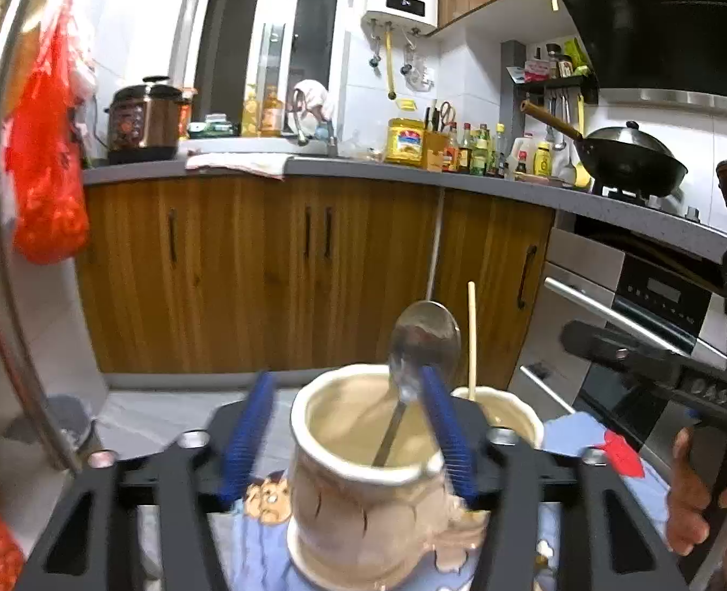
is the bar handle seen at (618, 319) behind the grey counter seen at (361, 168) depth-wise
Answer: No.
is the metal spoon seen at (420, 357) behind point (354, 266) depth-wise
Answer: No.
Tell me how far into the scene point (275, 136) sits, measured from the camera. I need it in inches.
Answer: 52.1 in.
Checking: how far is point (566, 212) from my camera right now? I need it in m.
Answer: 0.619 m.
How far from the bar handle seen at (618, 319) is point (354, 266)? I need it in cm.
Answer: 76.9 cm.
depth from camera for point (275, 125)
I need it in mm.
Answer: 1312 mm.
